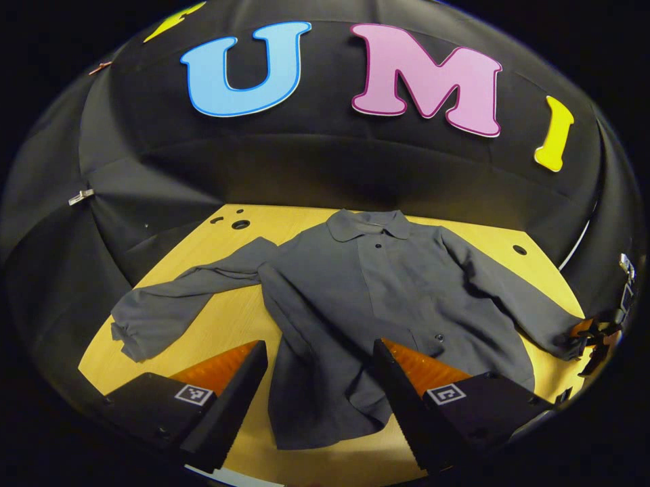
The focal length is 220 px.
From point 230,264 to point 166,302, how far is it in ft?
0.53

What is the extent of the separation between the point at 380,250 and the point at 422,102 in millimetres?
391

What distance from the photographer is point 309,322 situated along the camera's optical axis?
28.9cm

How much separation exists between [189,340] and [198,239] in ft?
1.15

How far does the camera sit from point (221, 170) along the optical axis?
55.7 centimetres

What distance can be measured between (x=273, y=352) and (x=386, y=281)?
0.781ft

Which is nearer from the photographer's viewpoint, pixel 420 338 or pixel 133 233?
pixel 420 338

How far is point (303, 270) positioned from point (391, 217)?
0.33 m

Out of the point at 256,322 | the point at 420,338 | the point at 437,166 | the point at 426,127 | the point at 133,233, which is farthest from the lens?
the point at 133,233

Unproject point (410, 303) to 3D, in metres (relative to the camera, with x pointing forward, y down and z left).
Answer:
(0.323, 0.110, -0.141)

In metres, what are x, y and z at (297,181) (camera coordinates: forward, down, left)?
(0.573, -0.195, 0.075)

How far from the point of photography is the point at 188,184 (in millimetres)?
603

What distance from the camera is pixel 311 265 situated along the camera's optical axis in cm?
41.7

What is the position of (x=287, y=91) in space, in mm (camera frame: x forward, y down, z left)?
(350, -370, 77)

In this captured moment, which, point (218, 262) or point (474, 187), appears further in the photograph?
point (474, 187)

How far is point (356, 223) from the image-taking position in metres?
0.55

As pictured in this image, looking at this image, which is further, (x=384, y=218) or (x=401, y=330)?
(x=384, y=218)

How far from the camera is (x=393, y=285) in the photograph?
0.36 m

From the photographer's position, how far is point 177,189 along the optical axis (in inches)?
23.43

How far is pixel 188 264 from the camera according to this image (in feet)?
1.43

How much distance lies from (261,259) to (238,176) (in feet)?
1.11

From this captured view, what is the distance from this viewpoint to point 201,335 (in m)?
0.28

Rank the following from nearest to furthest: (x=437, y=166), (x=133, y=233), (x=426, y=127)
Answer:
(x=426, y=127), (x=437, y=166), (x=133, y=233)
